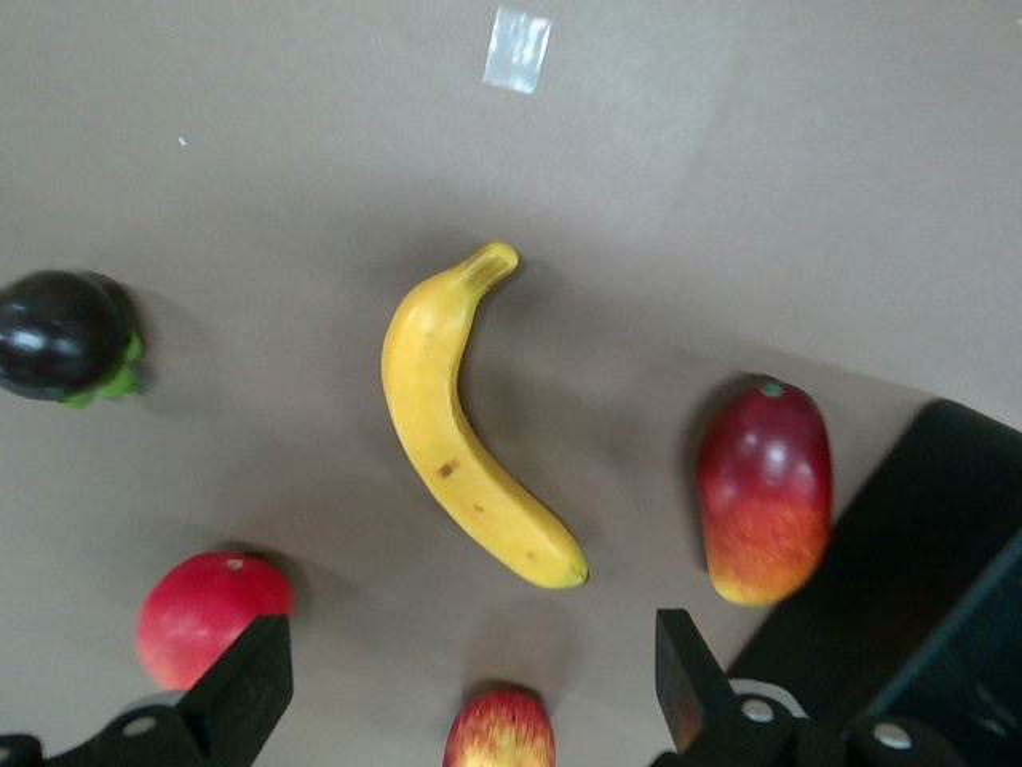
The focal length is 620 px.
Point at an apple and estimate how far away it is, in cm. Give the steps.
Pixel: (500, 729)
Opposite edges: (452, 727), (551, 727)
Apparent size = 551 − 452 = 99 px
Physical size ≈ 5.9 cm
Depth = focal length × physical size / apparent size = 620 × 5.9 / 99 = 36.9 cm
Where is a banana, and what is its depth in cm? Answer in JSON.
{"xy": [462, 425], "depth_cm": 31.1}
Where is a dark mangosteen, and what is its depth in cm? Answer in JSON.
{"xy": [66, 331], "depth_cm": 27.9}
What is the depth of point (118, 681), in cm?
41.5
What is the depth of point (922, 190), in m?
0.281
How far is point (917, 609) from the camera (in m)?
0.264
